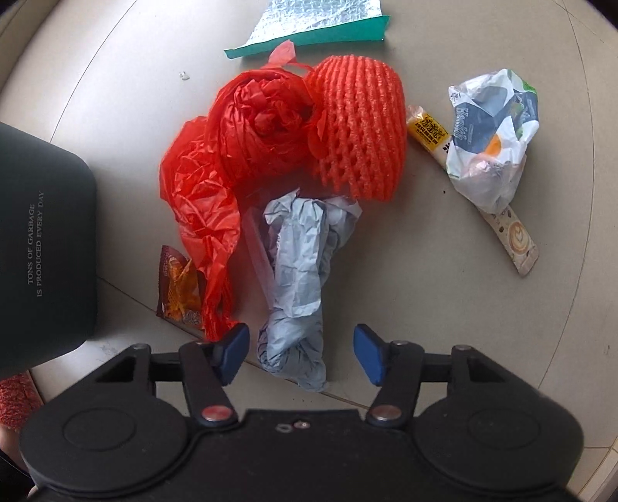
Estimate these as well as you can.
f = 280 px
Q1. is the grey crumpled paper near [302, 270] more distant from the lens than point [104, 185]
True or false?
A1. False.

